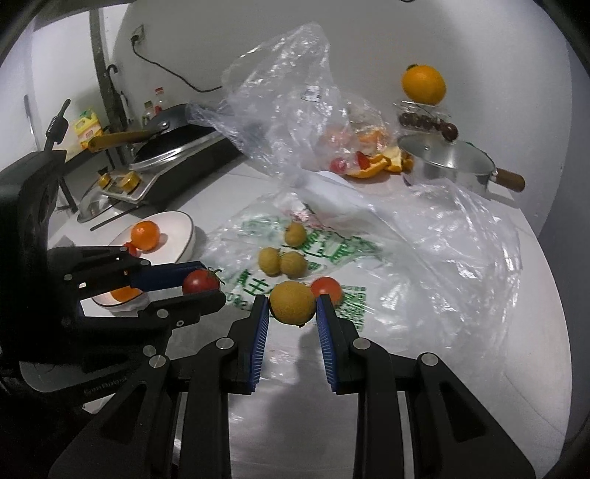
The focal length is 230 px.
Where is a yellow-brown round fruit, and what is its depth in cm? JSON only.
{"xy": [291, 298], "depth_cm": 11.5}
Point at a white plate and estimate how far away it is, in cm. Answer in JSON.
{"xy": [177, 228], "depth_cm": 29.4}
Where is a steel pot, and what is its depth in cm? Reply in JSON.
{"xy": [433, 158], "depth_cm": 25.9}
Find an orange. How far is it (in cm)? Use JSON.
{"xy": [423, 83], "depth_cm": 30.6}
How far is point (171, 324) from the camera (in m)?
0.11
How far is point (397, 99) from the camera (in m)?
0.45
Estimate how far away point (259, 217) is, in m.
0.29
